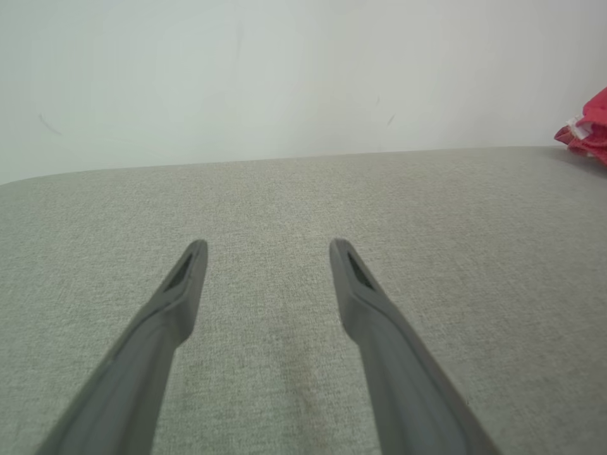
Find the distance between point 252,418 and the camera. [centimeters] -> 13.0 centimeters.
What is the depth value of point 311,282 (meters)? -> 0.191 meters.
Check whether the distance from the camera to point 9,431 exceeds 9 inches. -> No.
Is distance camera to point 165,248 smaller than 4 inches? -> No.
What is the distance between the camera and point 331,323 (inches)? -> 6.7 inches.
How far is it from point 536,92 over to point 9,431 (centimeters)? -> 78.3 centimeters.
